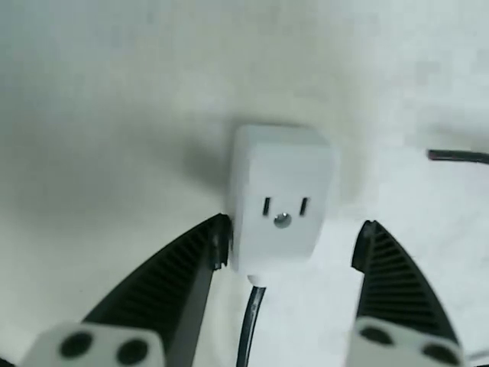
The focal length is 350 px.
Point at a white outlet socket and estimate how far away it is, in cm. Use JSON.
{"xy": [281, 199], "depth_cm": 11.3}
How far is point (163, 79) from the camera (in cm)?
11.6
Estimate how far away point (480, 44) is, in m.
0.10
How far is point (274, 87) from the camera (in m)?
0.12
